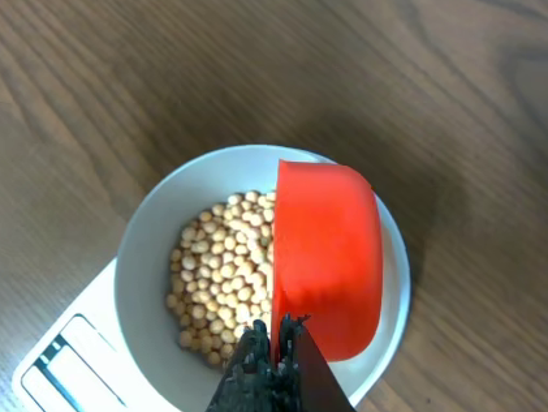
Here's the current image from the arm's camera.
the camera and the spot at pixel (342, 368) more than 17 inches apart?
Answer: No.
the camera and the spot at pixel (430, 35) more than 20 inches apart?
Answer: No.
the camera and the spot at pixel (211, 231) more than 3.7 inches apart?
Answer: Yes.
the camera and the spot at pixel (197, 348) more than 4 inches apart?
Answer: Yes.
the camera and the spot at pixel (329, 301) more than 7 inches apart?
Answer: No.
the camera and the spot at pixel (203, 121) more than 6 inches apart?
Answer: Yes.
